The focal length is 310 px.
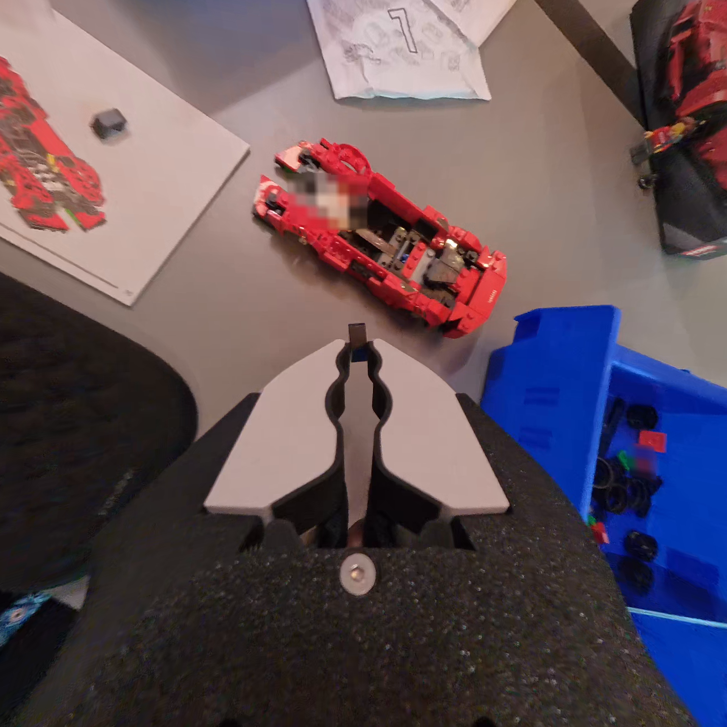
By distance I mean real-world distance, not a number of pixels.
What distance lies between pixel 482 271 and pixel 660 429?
0.228m

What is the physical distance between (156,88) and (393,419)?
25.1 cm

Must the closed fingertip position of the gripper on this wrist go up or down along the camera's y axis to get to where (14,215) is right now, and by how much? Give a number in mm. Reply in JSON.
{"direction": "up", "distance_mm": 70}

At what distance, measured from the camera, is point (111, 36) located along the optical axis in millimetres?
183

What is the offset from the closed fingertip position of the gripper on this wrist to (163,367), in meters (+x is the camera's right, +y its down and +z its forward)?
(-0.109, 0.012, 0.025)

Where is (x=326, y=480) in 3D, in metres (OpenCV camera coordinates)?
(-0.008, 0.027, 0.069)

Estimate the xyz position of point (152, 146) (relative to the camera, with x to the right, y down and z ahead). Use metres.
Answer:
(-0.127, -0.130, 0.184)

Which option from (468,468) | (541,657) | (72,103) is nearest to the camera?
(541,657)

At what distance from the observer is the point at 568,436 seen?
143 millimetres

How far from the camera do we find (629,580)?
0.736ft

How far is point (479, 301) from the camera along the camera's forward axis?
20.1 cm

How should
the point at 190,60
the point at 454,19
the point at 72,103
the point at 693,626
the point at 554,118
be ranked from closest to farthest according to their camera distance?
1. the point at 72,103
2. the point at 190,60
3. the point at 693,626
4. the point at 454,19
5. the point at 554,118

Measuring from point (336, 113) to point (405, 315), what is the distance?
6.02 inches

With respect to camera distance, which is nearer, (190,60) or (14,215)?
(14,215)

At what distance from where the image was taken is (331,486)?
2.80 inches

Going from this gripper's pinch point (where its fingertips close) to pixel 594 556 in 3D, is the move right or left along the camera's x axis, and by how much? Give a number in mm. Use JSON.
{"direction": "right", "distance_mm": 44}

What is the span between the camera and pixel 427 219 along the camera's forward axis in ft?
0.671

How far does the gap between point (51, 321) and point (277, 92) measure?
0.199 m

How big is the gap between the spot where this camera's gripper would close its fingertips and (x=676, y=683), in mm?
339

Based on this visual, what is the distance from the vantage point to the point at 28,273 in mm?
164

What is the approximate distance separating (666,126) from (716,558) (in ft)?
1.224

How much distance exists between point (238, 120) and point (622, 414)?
0.370m

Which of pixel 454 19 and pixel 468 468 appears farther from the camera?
pixel 454 19

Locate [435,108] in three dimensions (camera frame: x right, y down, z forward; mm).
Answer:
(57, -202, 242)

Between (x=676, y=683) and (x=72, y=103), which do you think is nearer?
(x=72, y=103)

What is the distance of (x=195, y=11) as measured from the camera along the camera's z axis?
19.8 centimetres

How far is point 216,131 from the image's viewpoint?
0.194 meters
